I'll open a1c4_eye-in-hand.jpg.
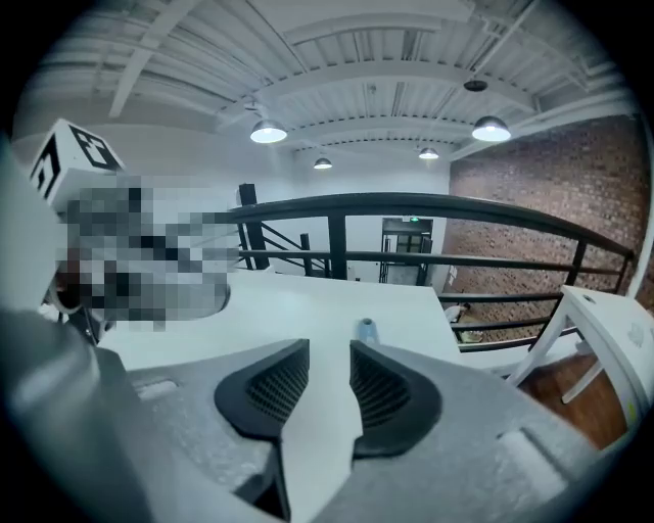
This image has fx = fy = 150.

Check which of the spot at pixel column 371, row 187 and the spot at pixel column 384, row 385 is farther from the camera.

The spot at pixel column 371, row 187

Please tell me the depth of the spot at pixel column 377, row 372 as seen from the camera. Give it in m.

0.070 m

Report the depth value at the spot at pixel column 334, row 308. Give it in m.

0.295 m

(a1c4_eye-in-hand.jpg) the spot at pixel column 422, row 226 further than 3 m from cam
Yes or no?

Yes

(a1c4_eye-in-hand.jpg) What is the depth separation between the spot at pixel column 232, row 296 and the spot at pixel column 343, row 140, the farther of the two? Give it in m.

3.605 m

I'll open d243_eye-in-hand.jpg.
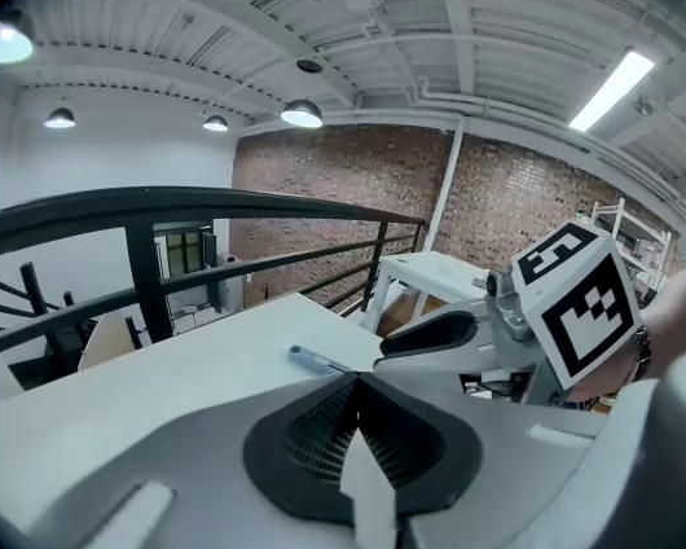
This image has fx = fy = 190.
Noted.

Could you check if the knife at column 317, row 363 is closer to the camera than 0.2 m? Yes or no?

No

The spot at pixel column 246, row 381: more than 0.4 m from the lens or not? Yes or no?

No

